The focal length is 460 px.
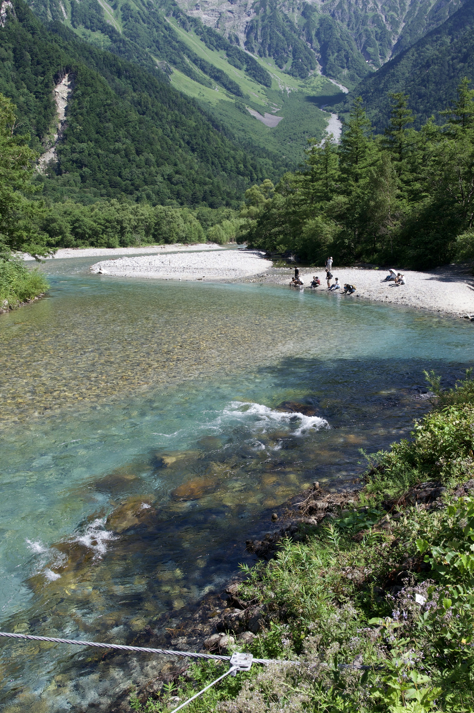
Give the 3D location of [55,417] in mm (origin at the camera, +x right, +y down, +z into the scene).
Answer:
(-4239, 1449, 10973)

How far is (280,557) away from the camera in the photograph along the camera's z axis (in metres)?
5.06

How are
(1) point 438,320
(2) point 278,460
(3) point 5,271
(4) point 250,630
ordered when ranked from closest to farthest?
(4) point 250,630 → (2) point 278,460 → (1) point 438,320 → (3) point 5,271

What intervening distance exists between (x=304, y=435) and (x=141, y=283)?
3542 centimetres

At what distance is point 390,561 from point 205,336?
16.4 meters

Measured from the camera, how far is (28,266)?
5569cm

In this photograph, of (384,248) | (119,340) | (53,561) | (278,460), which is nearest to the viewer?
(53,561)

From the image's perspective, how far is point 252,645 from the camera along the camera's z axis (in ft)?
12.9

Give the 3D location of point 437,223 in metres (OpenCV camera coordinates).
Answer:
(17.35, -11.38, 40.05)

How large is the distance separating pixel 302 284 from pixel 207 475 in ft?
105

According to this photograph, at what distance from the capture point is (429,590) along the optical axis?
340 centimetres

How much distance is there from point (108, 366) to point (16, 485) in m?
7.41

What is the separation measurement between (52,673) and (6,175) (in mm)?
31257

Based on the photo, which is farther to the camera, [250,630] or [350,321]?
[350,321]

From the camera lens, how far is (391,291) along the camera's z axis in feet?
104

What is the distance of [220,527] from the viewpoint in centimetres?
677

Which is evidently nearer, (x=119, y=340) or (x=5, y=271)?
(x=119, y=340)

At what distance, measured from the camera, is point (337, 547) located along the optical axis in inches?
193

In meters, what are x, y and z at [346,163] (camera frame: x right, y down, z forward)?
(14.06, -24.38, 60.13)

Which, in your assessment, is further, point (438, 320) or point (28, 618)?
point (438, 320)

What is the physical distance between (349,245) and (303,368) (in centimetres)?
3848

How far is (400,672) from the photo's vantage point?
252 centimetres

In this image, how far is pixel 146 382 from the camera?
534 inches
